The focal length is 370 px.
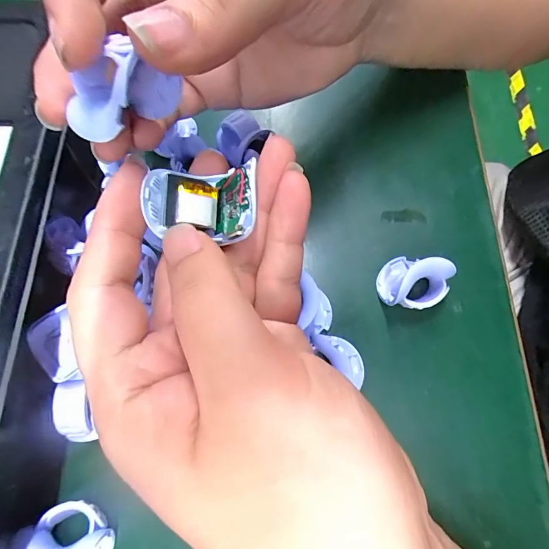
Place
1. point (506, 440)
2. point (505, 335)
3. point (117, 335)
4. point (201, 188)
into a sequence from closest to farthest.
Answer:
1. point (117, 335)
2. point (201, 188)
3. point (506, 440)
4. point (505, 335)

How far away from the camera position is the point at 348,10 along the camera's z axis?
0.477ft

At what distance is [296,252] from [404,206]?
0.126m

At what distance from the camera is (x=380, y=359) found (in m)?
0.205

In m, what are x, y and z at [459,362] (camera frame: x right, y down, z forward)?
(0.103, 0.049, 0.206)

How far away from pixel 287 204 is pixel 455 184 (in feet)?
0.514

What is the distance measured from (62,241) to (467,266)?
0.230m

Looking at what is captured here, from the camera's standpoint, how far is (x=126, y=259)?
0.126 metres

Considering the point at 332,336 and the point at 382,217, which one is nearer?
the point at 332,336

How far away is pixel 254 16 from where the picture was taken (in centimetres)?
11.9

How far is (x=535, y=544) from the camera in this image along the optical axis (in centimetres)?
17.7

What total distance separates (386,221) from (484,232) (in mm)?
60

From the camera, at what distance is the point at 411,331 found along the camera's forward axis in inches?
8.33

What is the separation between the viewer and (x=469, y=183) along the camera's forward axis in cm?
23.7

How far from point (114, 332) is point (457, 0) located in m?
0.229

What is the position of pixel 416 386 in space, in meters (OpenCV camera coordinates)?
(0.077, 0.061, 0.201)

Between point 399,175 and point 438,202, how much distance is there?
3.1cm

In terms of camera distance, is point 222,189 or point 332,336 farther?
point 332,336

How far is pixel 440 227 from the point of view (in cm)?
23.1

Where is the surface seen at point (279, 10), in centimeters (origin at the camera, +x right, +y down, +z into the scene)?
(0.2, -8.9, 12.5)

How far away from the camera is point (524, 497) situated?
18.5 centimetres

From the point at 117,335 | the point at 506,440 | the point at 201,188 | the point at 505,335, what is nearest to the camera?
the point at 117,335
